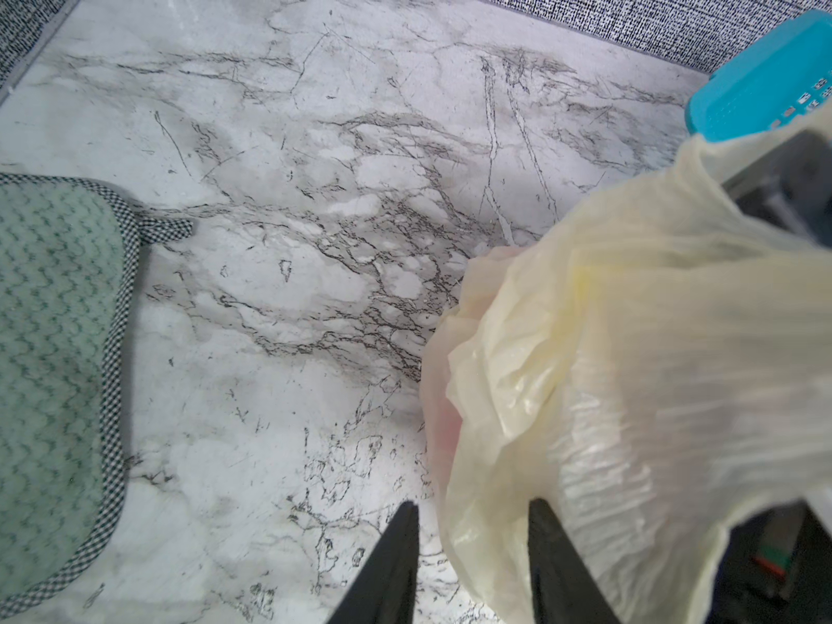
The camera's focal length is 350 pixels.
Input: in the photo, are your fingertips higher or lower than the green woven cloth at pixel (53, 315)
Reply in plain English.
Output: The fingertips are lower in the photo.
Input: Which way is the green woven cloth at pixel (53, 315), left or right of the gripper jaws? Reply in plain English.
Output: My answer: left.
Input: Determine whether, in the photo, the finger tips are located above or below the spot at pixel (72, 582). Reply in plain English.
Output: In the photo, the finger tips are above the spot at pixel (72, 582).
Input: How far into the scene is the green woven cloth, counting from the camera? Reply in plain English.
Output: It's 191mm away.
